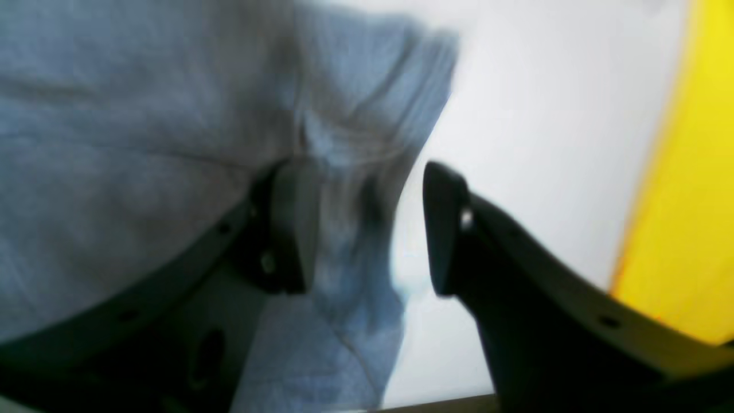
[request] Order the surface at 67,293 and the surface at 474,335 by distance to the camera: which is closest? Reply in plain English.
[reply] For the surface at 67,293 versus the surface at 474,335, closer to the camera is the surface at 67,293.
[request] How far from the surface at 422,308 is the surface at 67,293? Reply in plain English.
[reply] The actual distance between the surface at 67,293 and the surface at 422,308 is close to 21.8cm.
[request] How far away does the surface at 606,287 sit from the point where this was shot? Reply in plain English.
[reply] The surface at 606,287 lies at roughly 28.7cm from the camera.
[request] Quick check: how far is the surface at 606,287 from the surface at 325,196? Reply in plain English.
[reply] The direct distance between the surface at 606,287 and the surface at 325,196 works out to 27.5cm.
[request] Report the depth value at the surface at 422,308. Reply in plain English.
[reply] The surface at 422,308 is at a depth of 23.8cm.
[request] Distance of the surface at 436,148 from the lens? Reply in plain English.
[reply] The distance from the camera to the surface at 436,148 is 20.6cm.
